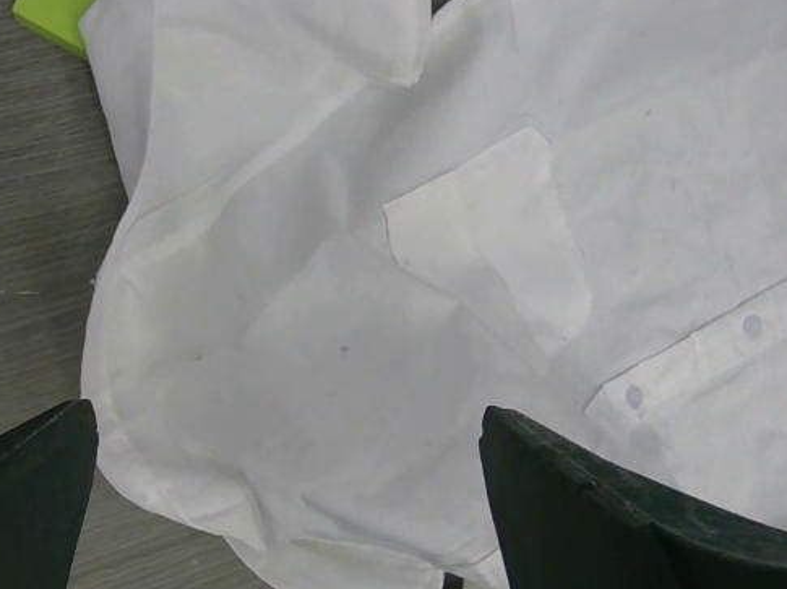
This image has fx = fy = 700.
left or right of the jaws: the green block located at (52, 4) left
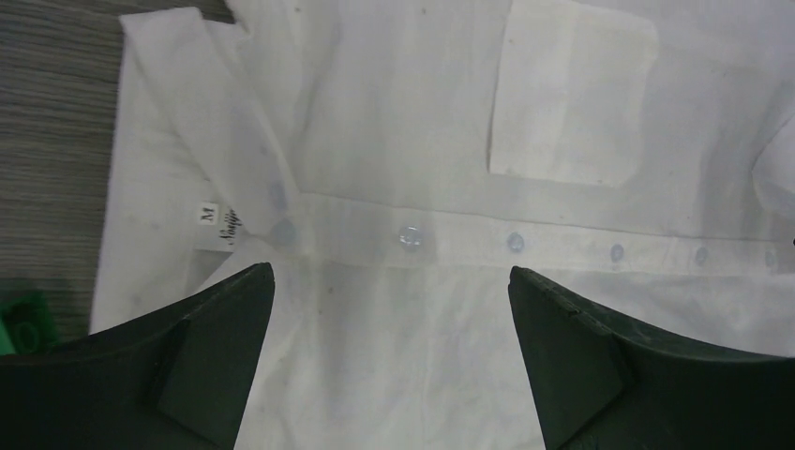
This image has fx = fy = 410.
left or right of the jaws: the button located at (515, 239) right
